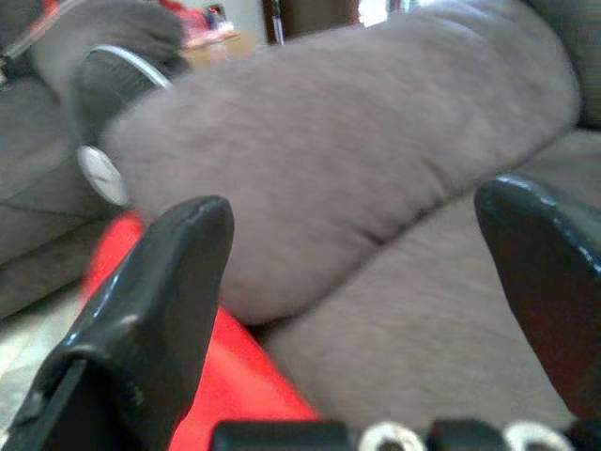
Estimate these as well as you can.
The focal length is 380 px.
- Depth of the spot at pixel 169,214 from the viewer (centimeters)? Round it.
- roughly 8 centimeters
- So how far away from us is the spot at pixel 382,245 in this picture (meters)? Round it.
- roughly 0.35 meters
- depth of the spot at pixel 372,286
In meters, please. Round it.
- roughly 0.33 meters
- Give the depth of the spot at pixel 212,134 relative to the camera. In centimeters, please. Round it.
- roughly 32 centimeters
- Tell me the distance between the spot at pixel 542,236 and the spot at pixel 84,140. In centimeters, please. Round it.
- roughly 66 centimeters
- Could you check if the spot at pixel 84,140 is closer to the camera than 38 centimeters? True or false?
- false
